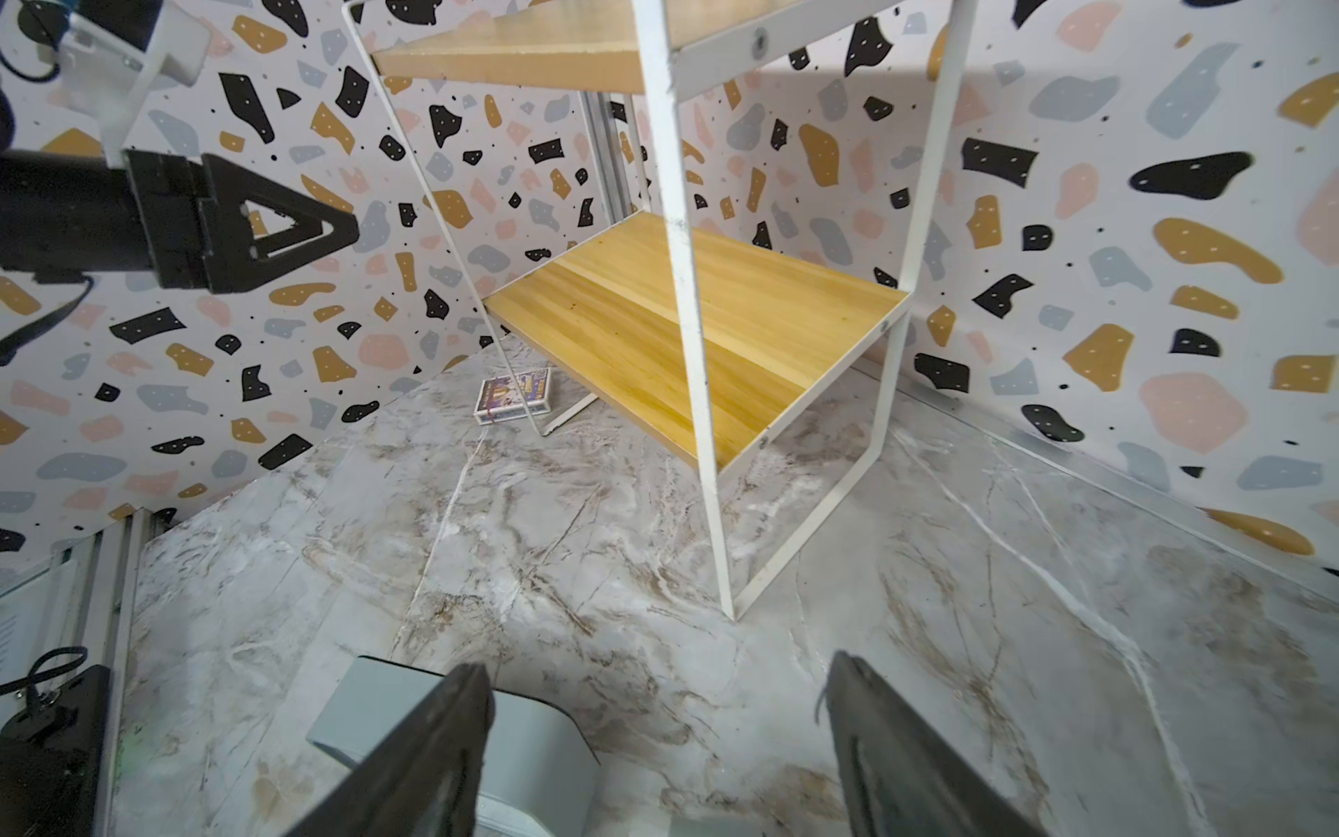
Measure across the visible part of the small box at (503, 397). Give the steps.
Real size ≈ 9.1 cm
Edges: (476, 403), (549, 389)
Apparent size = √((549 - 476)² + (403 - 389)²) = 74 px
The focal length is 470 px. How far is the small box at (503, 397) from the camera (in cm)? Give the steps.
Distance from the camera = focal length · real size / apparent size = 470 · 9.1 / 74 = 57.8 cm
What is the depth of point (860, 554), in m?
0.375
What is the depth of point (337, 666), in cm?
38.7
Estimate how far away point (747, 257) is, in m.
0.396
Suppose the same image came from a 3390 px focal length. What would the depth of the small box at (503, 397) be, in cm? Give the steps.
Distance from the camera = focal length · real size / apparent size = 3390 · 9.1 / 74 = 416.9 cm
